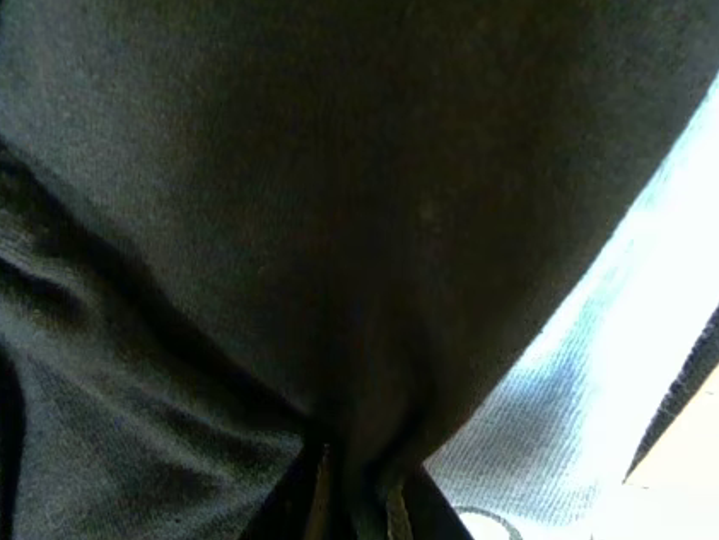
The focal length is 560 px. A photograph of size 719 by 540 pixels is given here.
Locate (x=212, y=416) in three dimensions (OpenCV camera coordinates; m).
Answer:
(-0.022, 0.022, 0.084)

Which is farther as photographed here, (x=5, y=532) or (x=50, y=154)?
(x=5, y=532)

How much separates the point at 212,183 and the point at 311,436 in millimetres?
42

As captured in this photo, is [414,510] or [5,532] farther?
[5,532]

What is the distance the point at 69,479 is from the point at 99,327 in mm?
31

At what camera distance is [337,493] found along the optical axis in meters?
0.086

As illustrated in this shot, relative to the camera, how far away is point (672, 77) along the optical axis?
6.4 cm

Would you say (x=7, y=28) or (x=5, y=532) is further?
(x=5, y=532)

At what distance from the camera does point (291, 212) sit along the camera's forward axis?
7.5cm

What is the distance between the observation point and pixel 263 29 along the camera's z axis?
0.212ft

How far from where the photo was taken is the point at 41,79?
69 millimetres

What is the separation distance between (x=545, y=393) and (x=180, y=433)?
2.25 inches

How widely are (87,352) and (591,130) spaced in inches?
2.94

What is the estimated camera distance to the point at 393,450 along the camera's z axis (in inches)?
3.46

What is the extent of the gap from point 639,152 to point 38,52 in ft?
0.245

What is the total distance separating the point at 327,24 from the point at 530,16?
23mm

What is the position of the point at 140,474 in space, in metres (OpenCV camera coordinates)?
(-0.036, 0.034, 0.090)

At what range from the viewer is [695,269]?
0.250ft

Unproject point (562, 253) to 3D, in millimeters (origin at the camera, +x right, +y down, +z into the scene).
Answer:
(27, -2, 75)

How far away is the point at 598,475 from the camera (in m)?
0.094

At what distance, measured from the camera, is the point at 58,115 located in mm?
70
